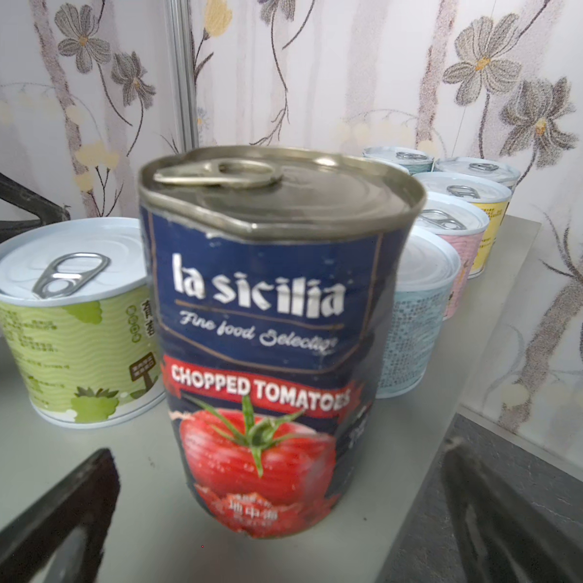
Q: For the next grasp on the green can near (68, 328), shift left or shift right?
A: left
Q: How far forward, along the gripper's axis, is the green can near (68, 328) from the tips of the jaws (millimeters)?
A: 37 millimeters
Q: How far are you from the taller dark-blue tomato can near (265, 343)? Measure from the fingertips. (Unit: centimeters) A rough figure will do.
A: 4 centimeters
